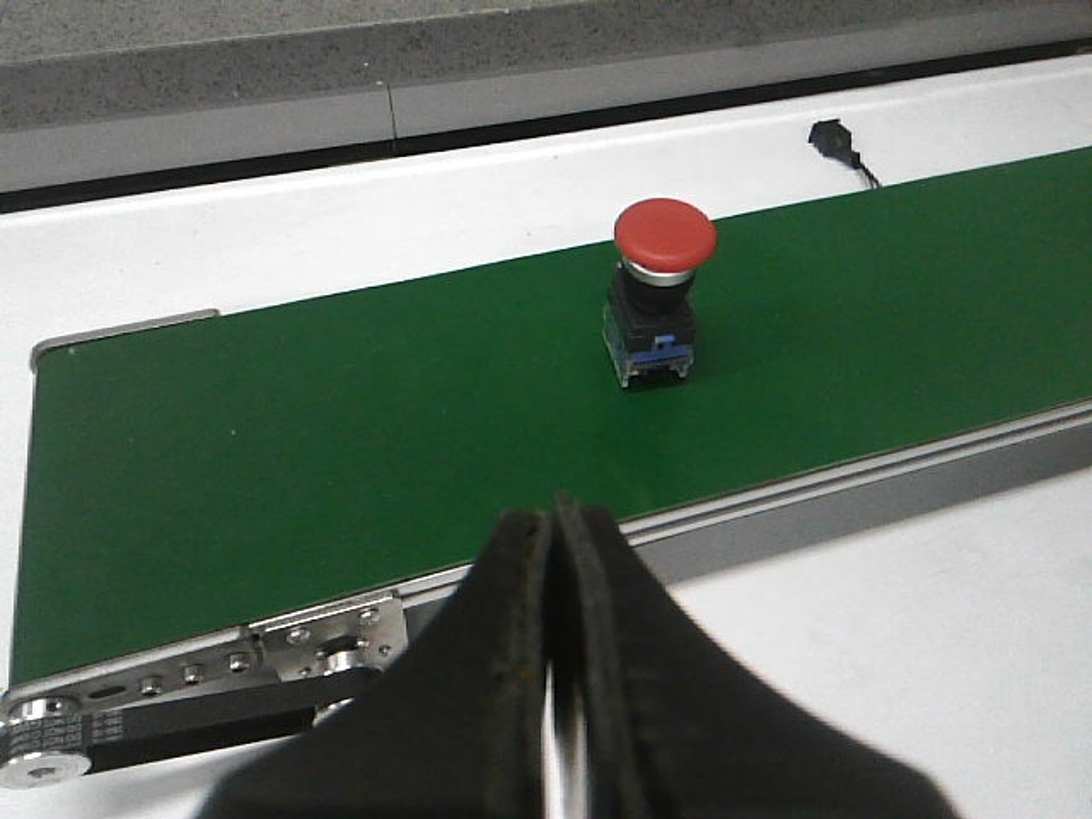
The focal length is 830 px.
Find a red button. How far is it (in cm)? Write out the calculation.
Location: (661, 234)
Edges: (615, 235), (715, 235)
Size in pixels = 715 - 615 = 100 px
True size ≈ 3.5 cm
Distance = focal length * true size / size in pixels = 830 * 3.5 / 100 = 29.1 cm
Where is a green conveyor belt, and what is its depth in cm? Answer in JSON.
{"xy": [263, 461], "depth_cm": 32.9}
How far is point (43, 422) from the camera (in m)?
0.339
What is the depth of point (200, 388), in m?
0.351
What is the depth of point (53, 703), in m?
0.271
